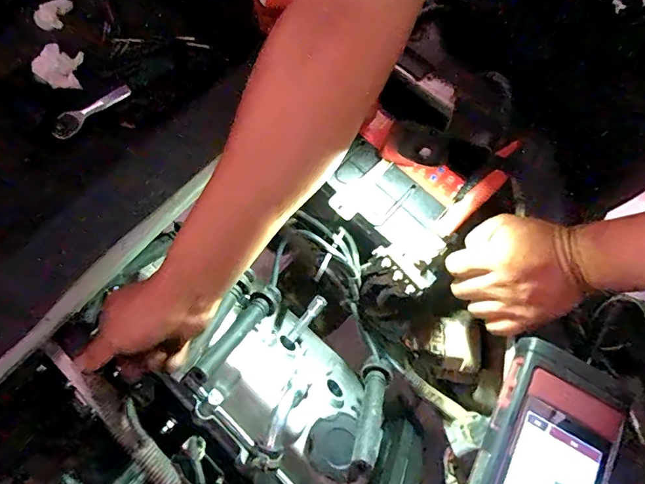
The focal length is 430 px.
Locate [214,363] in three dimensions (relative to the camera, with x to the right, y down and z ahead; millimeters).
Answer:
(-110, 119, 431)

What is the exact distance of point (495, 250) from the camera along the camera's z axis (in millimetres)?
414

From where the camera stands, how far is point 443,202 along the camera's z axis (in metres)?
0.497

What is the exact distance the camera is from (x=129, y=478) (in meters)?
0.449

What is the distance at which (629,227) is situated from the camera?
1.153 ft

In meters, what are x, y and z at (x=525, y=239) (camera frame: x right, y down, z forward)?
(0.183, -0.005, 0.408)

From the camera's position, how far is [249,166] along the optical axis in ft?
1.067

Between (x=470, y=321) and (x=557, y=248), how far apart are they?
15.3 centimetres

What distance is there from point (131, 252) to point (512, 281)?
0.364 metres

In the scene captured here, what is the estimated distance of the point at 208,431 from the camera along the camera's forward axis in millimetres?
477

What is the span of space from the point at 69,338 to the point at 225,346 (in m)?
0.165

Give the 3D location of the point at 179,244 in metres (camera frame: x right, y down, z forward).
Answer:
(-0.116, 0.001, 0.337)

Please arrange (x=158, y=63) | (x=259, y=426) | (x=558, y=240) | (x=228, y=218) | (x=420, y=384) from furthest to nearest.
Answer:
(x=158, y=63)
(x=420, y=384)
(x=259, y=426)
(x=558, y=240)
(x=228, y=218)

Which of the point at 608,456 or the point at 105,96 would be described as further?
the point at 105,96

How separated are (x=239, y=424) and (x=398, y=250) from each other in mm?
251

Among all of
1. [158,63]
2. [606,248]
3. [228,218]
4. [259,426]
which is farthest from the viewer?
[158,63]

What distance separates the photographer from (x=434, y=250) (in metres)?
0.458

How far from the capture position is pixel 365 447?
41.8cm

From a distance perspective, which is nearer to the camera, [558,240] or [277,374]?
[558,240]

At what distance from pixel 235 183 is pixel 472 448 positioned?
0.324m

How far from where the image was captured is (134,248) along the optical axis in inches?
16.48

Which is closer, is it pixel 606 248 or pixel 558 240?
pixel 606 248

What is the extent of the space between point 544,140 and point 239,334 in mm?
390
